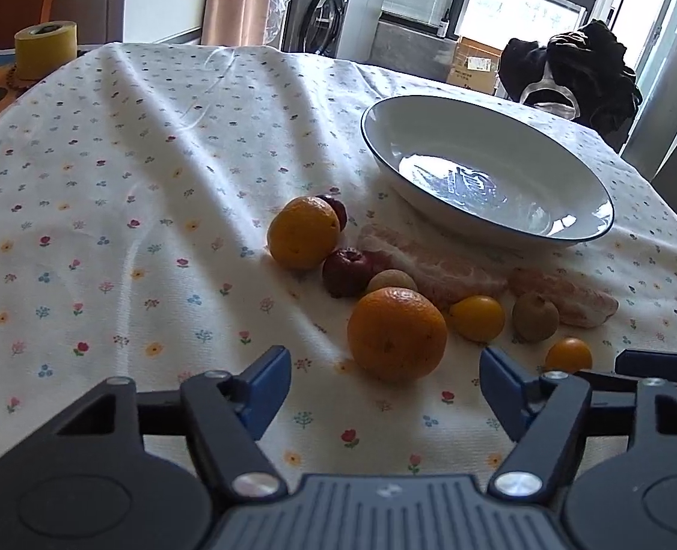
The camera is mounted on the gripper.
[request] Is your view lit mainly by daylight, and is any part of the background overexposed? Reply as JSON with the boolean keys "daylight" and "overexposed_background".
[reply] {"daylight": true, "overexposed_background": true}
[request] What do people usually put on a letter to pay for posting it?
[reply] A postage stamp
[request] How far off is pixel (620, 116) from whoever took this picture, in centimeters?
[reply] 103.3 centimetres
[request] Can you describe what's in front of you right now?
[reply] I'm looking at a table covered with a white cloth printed with little flowers. Oranges, smaller round fruits and peeled citrus-like segments are grouped in front of my open gripper, with a big, shallow white bowl behind them. Further back there's a roll of yellow tape on the left, and a cardboard box and some dark fabric near a bright window.
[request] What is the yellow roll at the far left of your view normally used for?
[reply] Sticking or sealing things
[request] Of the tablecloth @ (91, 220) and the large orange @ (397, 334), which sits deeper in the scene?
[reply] the tablecloth
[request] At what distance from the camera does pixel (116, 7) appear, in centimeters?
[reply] 76.8 centimetres
